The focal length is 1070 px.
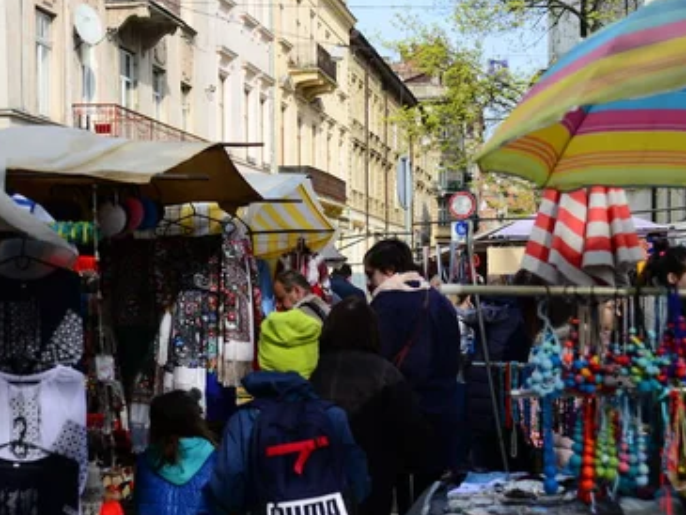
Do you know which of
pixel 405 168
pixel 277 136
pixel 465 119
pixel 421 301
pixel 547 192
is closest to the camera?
pixel 547 192

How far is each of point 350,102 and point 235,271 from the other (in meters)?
39.7

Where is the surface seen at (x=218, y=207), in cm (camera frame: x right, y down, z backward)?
(-88, -35, -758)

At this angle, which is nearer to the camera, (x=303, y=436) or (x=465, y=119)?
(x=303, y=436)

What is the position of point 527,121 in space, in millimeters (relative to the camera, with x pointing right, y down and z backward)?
(542, -401, -3218)

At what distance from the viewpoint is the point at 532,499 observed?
420 cm

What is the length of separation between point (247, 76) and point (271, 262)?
21.9 metres

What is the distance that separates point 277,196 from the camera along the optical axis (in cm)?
853

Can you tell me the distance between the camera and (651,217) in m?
24.8

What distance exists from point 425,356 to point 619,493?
2.49m

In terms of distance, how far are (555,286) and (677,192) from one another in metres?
22.8

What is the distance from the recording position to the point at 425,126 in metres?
24.3

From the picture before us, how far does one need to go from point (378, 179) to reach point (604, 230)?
161ft

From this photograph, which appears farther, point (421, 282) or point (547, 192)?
point (421, 282)

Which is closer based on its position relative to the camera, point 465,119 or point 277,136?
point 465,119

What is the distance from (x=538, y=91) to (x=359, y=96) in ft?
149

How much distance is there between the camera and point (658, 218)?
25.2 meters

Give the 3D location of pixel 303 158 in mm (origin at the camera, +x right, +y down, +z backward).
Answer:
(-1409, -3501, -38242)

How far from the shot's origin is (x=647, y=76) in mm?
3096

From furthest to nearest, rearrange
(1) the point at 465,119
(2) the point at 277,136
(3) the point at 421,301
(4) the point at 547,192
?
(2) the point at 277,136
(1) the point at 465,119
(3) the point at 421,301
(4) the point at 547,192

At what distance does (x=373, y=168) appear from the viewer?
51851 mm

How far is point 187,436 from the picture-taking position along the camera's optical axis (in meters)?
4.93

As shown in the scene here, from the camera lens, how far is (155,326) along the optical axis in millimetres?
6702
